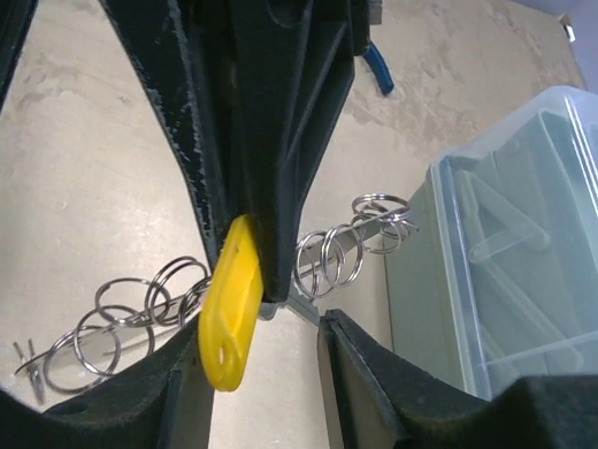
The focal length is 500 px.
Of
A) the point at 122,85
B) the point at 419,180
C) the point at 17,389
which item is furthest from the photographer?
the point at 419,180

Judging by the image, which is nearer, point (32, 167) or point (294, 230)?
point (294, 230)

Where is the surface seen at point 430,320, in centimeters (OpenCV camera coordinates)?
(9.4, 6.9, 36.5)

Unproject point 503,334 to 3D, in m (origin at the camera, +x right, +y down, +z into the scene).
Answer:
(0.121, 0.065, 0.302)

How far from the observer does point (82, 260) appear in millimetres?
363

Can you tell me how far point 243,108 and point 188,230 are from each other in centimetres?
30.5

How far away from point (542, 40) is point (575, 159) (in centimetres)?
55.3

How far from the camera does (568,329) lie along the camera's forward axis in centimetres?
26.6

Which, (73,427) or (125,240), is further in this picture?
(125,240)

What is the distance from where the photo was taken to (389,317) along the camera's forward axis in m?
0.437

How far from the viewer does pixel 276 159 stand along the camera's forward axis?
0.117 metres

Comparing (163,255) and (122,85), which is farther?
(122,85)

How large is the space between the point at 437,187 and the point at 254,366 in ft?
0.624

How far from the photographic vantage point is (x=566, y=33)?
0.797 m

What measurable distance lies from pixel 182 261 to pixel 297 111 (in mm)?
285

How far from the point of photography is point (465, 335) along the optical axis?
1.050 feet

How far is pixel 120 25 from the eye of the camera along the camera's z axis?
103 millimetres

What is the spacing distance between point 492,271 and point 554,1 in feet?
2.236

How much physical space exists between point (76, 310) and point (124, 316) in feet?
0.109

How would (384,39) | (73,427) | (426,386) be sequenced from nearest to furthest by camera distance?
(73,427) < (426,386) < (384,39)

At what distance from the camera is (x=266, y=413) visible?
0.364 meters

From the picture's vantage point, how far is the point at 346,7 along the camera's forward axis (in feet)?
0.422

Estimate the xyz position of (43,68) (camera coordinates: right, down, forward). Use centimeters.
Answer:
(-22.2, -13.5, 42.0)
